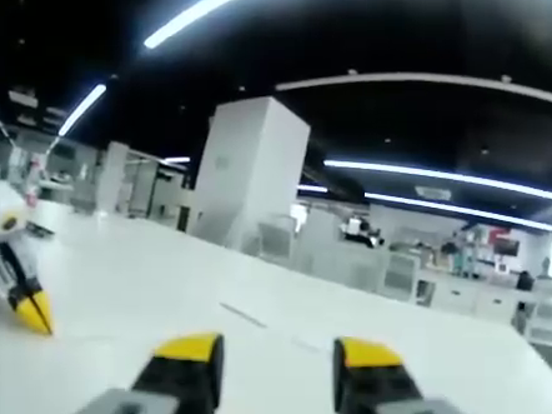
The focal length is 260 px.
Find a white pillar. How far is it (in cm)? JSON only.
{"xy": [255, 151], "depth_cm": 280.0}
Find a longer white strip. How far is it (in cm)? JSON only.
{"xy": [485, 215], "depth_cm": 417.3}
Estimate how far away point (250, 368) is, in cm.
28.2
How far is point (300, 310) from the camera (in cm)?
55.0
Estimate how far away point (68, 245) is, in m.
0.553
